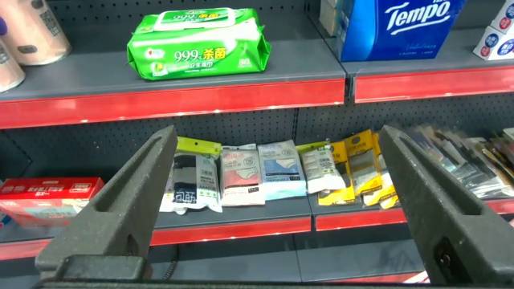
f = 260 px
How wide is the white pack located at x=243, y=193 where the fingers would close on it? 11.0 cm.
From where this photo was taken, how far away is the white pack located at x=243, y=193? 71.4 cm.
